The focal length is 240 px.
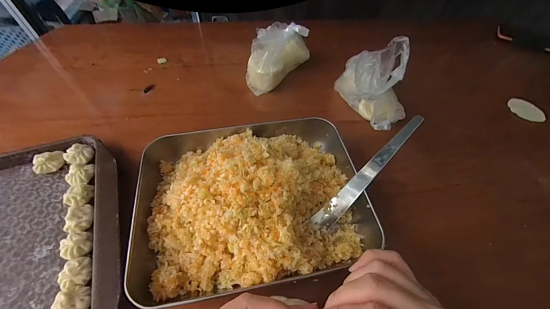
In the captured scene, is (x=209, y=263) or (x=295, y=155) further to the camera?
(x=295, y=155)

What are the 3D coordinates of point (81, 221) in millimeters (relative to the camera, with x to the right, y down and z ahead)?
(-224, 77, 274)

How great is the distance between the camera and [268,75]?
0.402 metres

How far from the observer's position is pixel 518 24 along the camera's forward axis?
86.2cm

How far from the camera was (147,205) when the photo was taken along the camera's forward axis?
27.4 centimetres

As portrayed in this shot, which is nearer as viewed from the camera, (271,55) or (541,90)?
(271,55)

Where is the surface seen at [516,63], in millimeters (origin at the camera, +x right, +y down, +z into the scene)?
(904, -343, 887)

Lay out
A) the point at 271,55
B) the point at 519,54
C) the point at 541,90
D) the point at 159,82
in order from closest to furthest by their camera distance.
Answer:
the point at 271,55 < the point at 159,82 < the point at 541,90 < the point at 519,54

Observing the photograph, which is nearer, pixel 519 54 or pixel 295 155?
pixel 295 155

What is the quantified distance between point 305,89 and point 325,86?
0.124 feet

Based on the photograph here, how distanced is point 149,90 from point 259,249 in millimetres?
363

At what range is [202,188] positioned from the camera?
0.819 feet

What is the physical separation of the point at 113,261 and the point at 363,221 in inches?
10.73

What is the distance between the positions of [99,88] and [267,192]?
1.303ft

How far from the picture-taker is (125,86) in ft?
1.438

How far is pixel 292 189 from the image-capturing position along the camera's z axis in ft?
0.848

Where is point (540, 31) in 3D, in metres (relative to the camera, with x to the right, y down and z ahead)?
(0.915, -0.425, 0.816)

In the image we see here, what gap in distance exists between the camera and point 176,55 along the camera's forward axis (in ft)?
1.641

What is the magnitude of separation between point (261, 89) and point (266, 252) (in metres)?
0.287

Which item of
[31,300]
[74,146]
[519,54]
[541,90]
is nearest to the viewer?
[31,300]

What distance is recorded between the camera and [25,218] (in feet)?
0.930

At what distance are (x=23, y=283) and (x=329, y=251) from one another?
1.052ft

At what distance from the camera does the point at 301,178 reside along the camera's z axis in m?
0.264
